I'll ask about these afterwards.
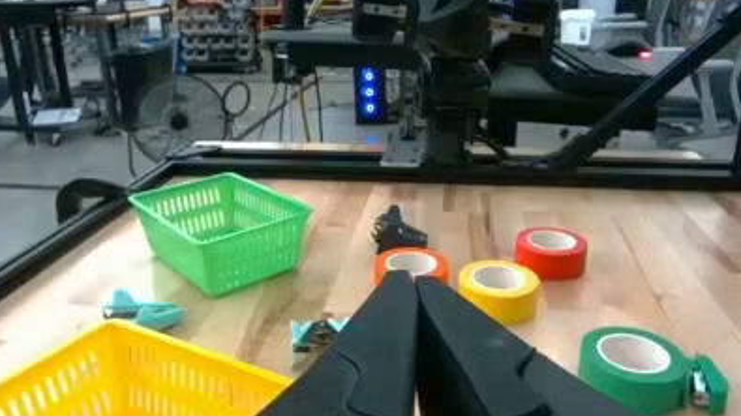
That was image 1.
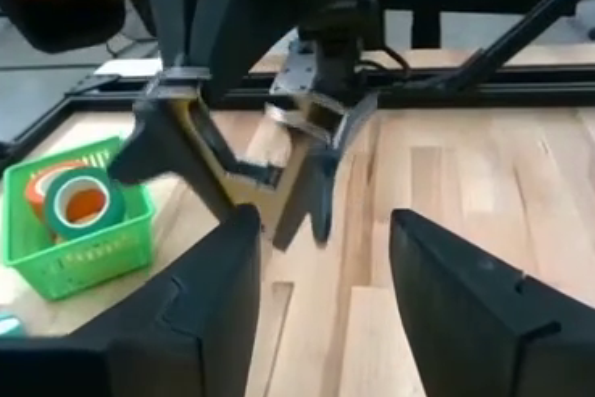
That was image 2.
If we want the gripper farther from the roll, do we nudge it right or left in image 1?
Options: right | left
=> left
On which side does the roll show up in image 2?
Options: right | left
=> left
